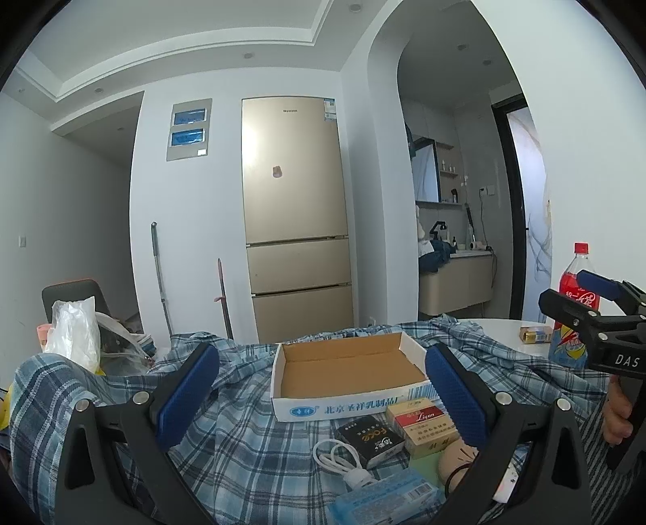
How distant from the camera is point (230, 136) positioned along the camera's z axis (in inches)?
59.55

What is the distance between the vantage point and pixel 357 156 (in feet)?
5.373

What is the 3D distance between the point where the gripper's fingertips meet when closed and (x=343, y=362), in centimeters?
33.4

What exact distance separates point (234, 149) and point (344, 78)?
3.601 feet

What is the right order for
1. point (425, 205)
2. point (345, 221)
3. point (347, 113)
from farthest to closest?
point (425, 205), point (347, 113), point (345, 221)

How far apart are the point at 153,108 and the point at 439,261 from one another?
2.438m

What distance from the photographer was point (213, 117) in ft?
4.777

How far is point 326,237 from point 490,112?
1.998 m

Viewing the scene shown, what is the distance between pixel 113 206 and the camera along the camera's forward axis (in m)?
2.423

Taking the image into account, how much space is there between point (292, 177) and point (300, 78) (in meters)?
1.201

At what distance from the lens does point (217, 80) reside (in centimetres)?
141.0

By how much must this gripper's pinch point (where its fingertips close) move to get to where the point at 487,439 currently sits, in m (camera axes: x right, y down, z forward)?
(0.051, 0.017, -0.080)

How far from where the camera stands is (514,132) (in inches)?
54.03

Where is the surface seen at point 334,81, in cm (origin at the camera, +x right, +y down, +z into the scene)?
(10.2, -162.7, 165.4)

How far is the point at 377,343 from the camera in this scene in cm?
46.0

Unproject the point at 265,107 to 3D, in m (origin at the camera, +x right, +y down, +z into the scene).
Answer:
(-0.310, -0.884, 1.089)

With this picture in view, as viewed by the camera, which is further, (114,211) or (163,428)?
(114,211)

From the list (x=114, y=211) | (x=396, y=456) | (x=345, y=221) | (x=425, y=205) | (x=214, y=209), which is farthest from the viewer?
(x=114, y=211)

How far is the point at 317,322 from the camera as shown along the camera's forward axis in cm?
128.8

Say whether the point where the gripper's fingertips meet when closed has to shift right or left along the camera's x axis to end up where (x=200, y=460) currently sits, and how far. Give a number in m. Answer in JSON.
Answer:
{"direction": "left", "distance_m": 0.136}

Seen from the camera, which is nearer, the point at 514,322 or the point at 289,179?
the point at 514,322

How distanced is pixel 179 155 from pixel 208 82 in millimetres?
688

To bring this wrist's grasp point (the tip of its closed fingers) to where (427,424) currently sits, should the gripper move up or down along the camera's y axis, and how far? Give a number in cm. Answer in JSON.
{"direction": "down", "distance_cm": 13.0}

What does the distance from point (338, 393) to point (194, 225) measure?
5.176 feet

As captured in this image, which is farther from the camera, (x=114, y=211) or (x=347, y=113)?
(x=114, y=211)

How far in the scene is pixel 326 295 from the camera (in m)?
1.285

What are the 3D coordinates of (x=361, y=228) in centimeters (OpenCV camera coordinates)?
(27.5, -30.9, 172.5)
